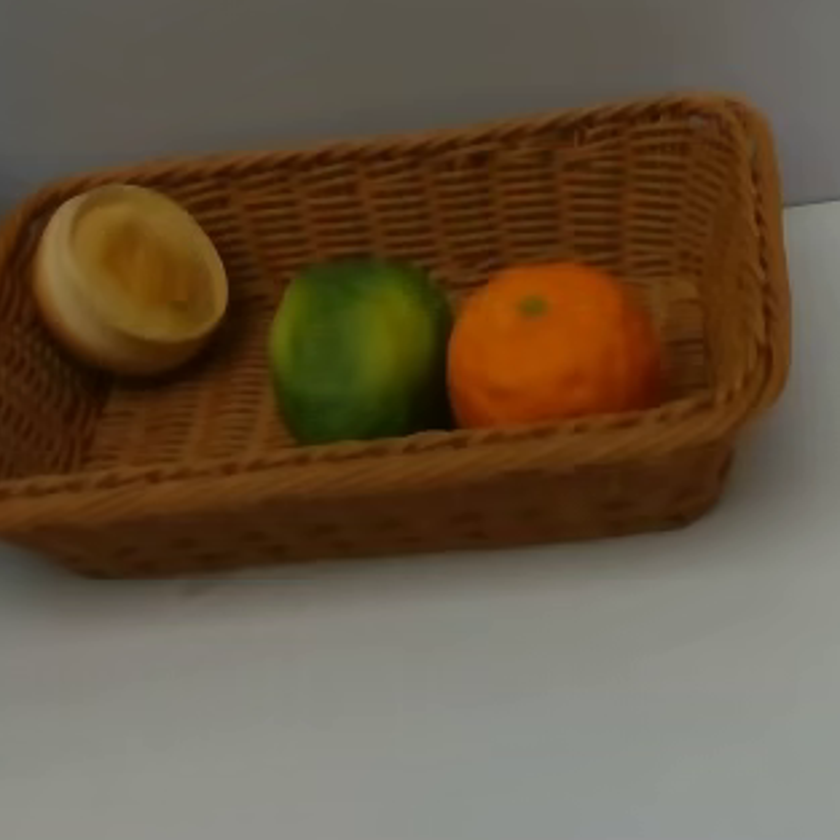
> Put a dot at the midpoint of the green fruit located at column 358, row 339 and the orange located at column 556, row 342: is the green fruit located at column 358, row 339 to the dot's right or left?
left
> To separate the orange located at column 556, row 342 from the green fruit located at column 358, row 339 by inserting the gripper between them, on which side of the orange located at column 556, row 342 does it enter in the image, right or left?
left
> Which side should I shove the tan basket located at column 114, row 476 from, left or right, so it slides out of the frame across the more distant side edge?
left
